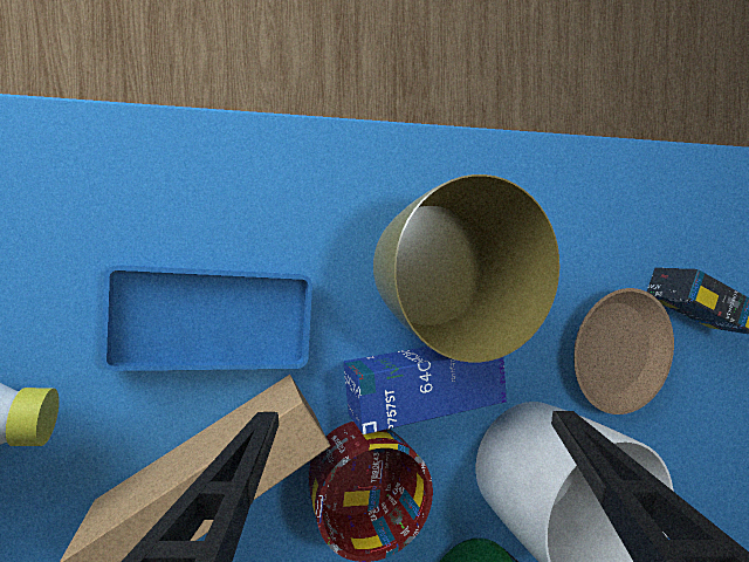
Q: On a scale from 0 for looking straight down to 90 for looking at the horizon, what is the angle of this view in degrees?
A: 18
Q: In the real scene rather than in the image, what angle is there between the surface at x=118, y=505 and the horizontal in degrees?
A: 90
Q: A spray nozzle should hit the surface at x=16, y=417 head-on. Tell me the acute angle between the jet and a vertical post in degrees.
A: 18
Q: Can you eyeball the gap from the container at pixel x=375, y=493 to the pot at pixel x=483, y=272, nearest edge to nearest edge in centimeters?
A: 6.7
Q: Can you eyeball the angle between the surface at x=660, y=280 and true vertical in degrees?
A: 0
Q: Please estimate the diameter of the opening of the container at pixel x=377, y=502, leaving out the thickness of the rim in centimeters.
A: 7.2
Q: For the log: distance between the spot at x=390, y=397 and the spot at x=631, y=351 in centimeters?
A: 24.6
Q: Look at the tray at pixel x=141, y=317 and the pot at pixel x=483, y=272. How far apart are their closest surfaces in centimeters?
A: 4.4
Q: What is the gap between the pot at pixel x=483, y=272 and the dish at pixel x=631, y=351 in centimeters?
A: 8.8
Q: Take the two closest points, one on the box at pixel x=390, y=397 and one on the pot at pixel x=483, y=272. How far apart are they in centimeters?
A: 0.8
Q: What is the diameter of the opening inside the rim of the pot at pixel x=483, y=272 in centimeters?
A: 11.1
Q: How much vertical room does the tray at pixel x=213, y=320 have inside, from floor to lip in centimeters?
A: 0.9
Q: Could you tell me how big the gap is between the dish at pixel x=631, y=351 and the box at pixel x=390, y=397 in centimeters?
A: 8.1
